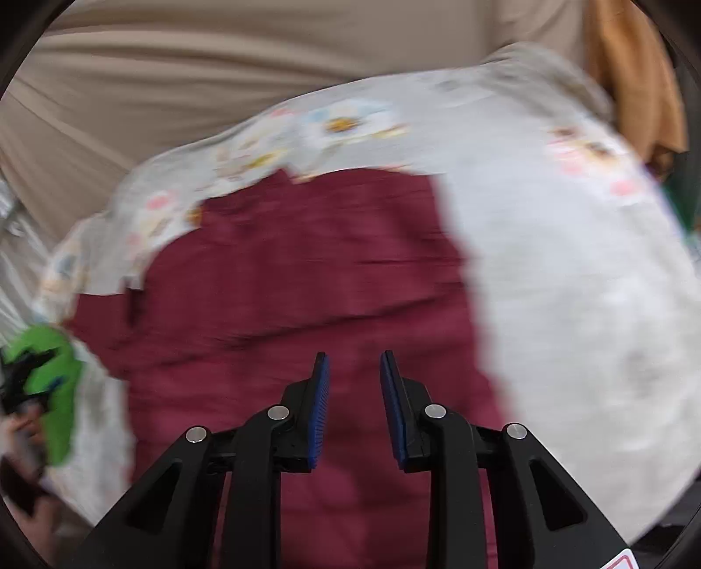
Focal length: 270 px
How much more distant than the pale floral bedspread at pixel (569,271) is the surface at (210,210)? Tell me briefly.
Around 157 millimetres deeper.
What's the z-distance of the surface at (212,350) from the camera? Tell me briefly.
The surface at (212,350) sits about 282 millimetres away.
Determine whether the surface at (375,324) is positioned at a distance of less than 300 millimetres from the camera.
Yes
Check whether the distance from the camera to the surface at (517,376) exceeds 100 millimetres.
Yes
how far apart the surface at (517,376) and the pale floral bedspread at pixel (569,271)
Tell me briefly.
I get 145 millimetres.
